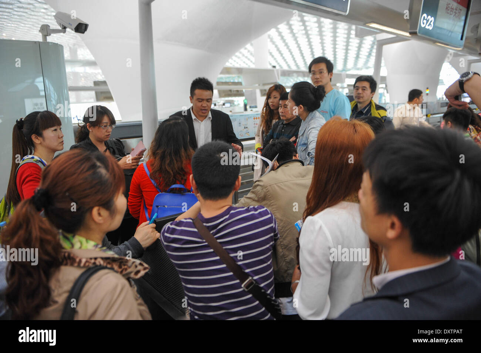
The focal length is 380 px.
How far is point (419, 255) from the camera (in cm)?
95.3
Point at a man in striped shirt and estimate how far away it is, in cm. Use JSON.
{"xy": [230, 234], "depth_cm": 133.0}
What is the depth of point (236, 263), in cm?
132.6
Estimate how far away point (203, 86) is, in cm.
282.3
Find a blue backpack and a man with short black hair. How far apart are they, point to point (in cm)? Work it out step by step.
Blue backpack: at (169, 200), depth ≈ 191.1 cm
Man with short black hair: at (285, 211), depth ≈ 163.4 cm
Offset across the image ≈ 54.7 cm
Depth offset = 191.1 - 163.4 = 27.7 cm
Straight-line distance = sqrt(offset across the image^2 + depth offset^2) = sqrt(54.7^2 + 27.7^2) = 61.3 cm
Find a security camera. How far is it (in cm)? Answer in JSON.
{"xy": [64, 25], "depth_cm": 325.1}
